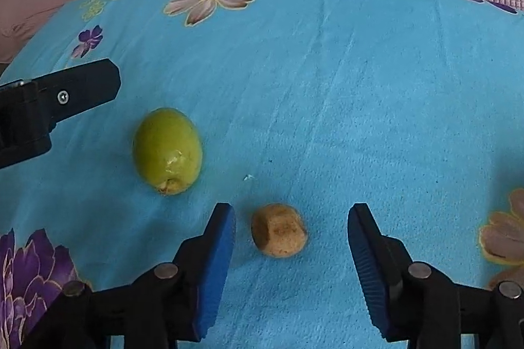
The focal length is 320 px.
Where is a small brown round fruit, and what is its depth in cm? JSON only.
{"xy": [277, 226], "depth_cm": 12.7}
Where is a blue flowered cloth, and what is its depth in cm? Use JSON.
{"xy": [437, 108], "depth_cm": 16.7}
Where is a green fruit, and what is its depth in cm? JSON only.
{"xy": [165, 142], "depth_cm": 15.4}
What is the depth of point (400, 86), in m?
0.180
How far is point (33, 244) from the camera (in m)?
0.149
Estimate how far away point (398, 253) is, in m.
0.081
